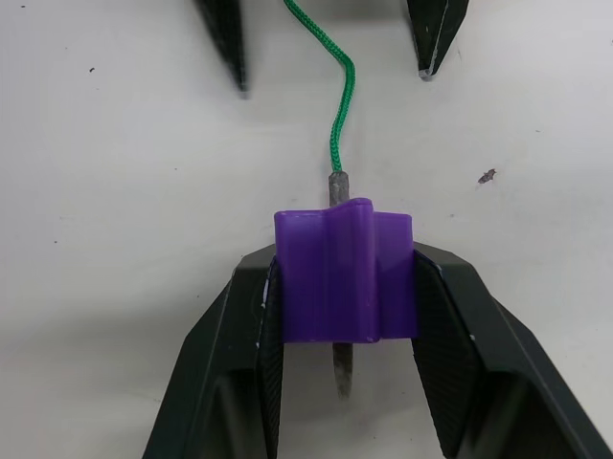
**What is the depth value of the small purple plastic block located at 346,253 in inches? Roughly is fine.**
3 inches

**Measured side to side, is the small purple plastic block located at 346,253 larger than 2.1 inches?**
no

